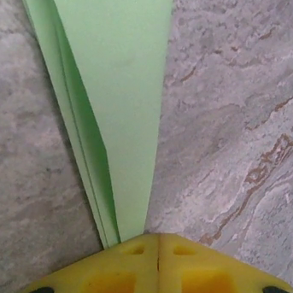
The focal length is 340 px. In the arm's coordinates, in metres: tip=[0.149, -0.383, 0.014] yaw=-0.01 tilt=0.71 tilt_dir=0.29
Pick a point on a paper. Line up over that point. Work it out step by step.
Paper: pixel (117, 49)
Going straight down, the gripper lands at: (152, 250)
Offset right in the picture ≈ -0.014 m
Offset up in the picture ≈ 0.056 m
Picture right, in the arm's axes = (cos(yaw), sin(yaw)) = (cos(-0.01), sin(-0.01)) = (1.000, -0.010)
Picture up, in the arm's axes = (-sin(yaw), cos(yaw)) = (0.010, 1.000)
Move = offset right × picture right + offset up × picture up = -0.014 × (1.000, -0.010) + 0.056 × (0.010, 1.000) = (-0.013, 0.056) m
Goal = tip + move = (0.149, -0.383) + (-0.013, 0.056) = (0.136, -0.327) m
Distance to move = √((-0.013)² + 0.056²) = 0.057 m
Lined up before the move (within 0.02 m)? 0.057 ≥ 0.02, so no
